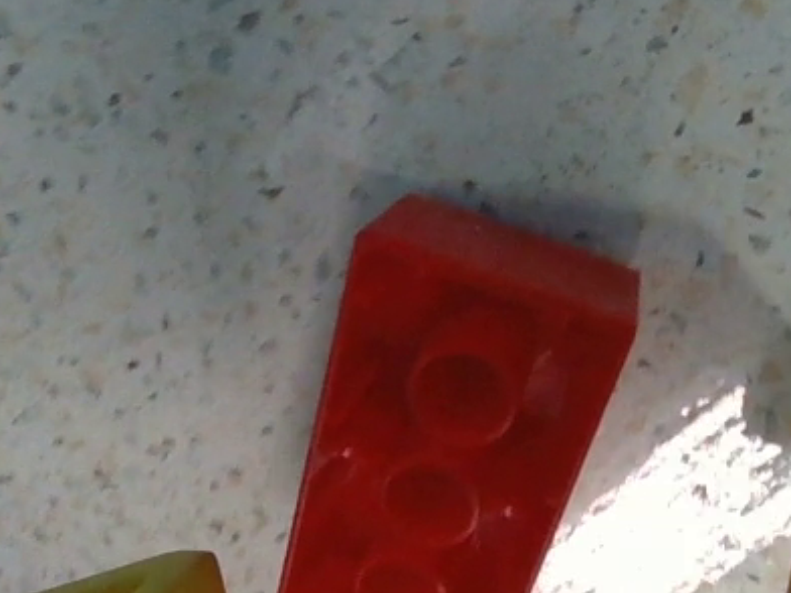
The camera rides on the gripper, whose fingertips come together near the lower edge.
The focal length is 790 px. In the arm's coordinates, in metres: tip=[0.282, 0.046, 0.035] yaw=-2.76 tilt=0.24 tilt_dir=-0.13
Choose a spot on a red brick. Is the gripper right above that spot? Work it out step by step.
Red brick: pixel (448, 452)
Where the gripper would land: (514, 561)
Gap right in the picture ~ -0.007 m
Gap up in the picture ~ 0.014 m
Picture right, in the arm's axes = (cos(yaw), sin(yaw)) = (cos(-2.76), sin(-2.76)) = (-0.928, -0.372)
Picture up, in the arm's axes = (-sin(yaw), cos(yaw)) = (0.372, -0.928)
Move = gap right * picture right + gap up * picture up = -0.007 * (-0.928, -0.372) + 0.014 * (0.372, -0.928) = (0.012, -0.010) m
New position = tip + move = (0.282, 0.046) + (0.012, -0.010) = (0.294, 0.036) m
Length of the move = sqrt(0.012**2 + (-0.010)**2) = 0.016 m
Lined up (within 0.02 m)? 0.016 < 0.02, so yes
